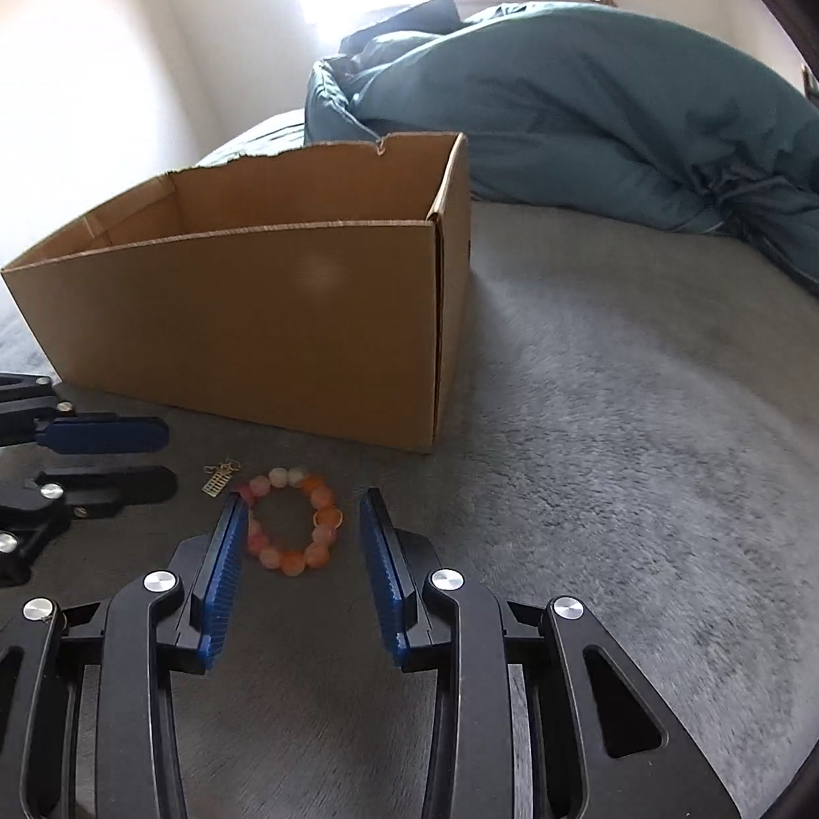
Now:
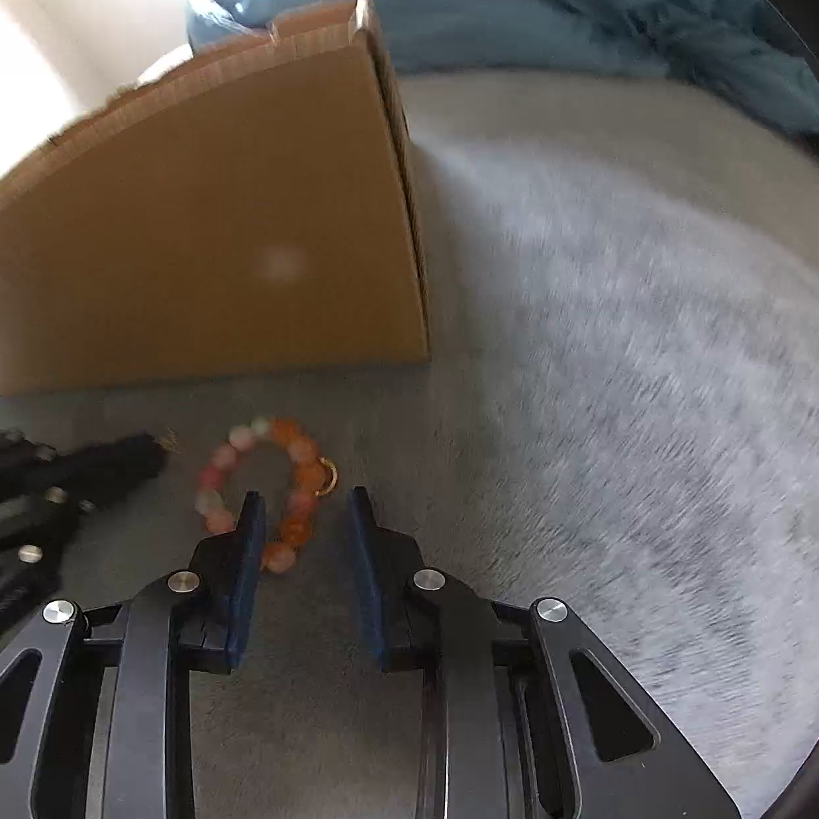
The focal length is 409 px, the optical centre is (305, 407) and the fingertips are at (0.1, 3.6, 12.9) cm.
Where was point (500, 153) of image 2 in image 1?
[539, 294]
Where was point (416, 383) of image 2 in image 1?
[416, 467]
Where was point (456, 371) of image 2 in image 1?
[448, 465]
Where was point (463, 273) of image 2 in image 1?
[476, 392]
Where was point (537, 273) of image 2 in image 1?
[535, 404]
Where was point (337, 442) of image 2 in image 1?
[348, 495]
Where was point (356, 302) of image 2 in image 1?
[385, 394]
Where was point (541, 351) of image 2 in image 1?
[517, 464]
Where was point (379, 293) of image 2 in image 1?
[402, 391]
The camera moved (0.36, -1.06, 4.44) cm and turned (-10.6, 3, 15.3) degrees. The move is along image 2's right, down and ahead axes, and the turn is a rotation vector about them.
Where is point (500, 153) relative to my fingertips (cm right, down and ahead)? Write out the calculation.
In image 1: (539, 294)
Lens distortion: too large to triangulate
Estimated depth ≈ 19.8 cm
Right of the camera ≈ 12.3 cm
Down from the camera ≈ -16.0 cm
From the fingertips = (right, down, depth) - fingertips = (12.3, -16.0, 19.8) - (0.1, 3.6, 12.9) = (12.2, -19.6, 6.9) cm
Between the fingers? no
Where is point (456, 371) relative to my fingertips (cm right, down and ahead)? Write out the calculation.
In image 1: (448, 465)
Lens distortion: small
With the camera's turn undone = (448, 465) rotated by (10.6, -3, -15.3) degrees = (425, 353)
Shift in x = 425 - 456 = -31 px
Pixels from centre = 425 - 305 = 120 px
Depth = (focal length · move right - pixels from centre · move ahead) / shift = (409 · 0.36 - 120 · 4.44) / (-31) = (147.24 - 532.8) / (-31) = -385.56 / (-31) = 12.4 cm
Right of the camera ≈ 4.9 cm
Down from the camera ≈ -1.2 cm
From the fingertips = (right, down, depth) - fingertips = (4.9, -1.2, 12.4) - (0.1, 3.6, 12.9) = (4.8, -4.8, -0.5) cm
Between the fingers? no
